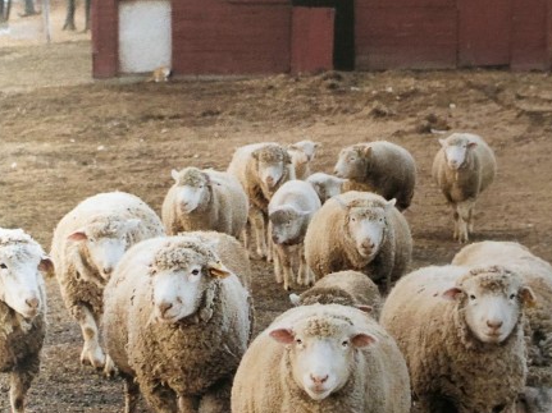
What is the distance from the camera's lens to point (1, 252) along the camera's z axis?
8671 mm

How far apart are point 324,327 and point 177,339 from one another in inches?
56.9

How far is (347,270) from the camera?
35.4 ft

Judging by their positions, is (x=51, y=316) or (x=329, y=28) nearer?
(x=51, y=316)

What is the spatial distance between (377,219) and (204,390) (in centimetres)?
330

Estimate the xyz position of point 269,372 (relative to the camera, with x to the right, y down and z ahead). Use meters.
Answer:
(-0.04, 0.94, 7.41)

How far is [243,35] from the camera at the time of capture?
2727 cm

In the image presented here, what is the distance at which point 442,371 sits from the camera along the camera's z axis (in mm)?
8150

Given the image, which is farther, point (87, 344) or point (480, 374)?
point (87, 344)

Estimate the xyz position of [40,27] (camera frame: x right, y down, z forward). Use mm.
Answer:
(-8306, -6320, 46003)

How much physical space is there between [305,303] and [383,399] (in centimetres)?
116

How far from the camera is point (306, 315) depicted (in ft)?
24.7

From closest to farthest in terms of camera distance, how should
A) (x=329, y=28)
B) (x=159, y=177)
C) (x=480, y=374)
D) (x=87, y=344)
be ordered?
(x=480, y=374), (x=87, y=344), (x=159, y=177), (x=329, y=28)

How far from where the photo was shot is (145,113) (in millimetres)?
24247

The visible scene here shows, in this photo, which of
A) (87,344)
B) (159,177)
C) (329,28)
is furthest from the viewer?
(329,28)

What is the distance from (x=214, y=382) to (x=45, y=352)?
335cm

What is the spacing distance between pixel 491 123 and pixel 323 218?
11.2m

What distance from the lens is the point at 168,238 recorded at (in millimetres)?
8920

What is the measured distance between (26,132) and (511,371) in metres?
16.8

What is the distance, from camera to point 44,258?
28.9 feet

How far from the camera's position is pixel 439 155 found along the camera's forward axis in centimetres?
1705

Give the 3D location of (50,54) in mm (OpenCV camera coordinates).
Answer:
(-6023, -4073, 34881)

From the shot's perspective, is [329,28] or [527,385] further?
[329,28]
